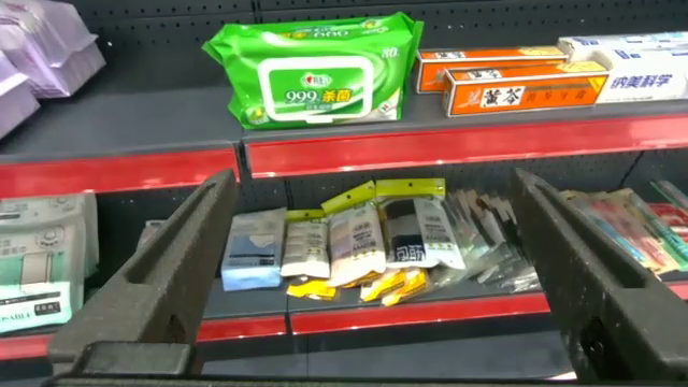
- Along the viewing direction, how far away is the orange boxes near (516, 81) in cm?
- about 39.5 cm
- depth from camera for the white box near (634, 44)
Measure in cm.
- about 43.9 cm
- Camera distance of pixel (550, 39) in cm?
- about 57.5 cm
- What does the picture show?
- A gripper faces dark store shelves with red edges, holding a green pack of wipes, orange and white boxes, and various small packaged items.
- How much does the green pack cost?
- Can't tell from the photo.
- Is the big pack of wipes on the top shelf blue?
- No, it's green.
